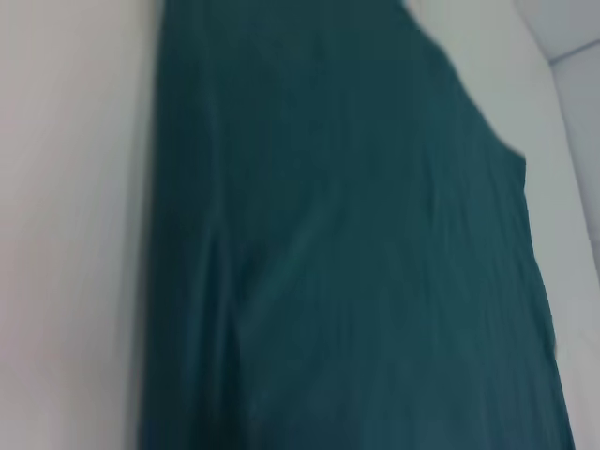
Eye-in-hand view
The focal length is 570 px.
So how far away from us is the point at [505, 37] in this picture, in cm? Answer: 85.3cm
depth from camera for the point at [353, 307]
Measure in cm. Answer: 32.4cm
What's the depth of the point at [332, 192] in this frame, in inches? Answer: 13.5in
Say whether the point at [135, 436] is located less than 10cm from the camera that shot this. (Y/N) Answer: N
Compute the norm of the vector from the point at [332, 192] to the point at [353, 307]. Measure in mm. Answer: 70mm
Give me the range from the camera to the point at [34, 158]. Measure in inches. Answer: 7.8in
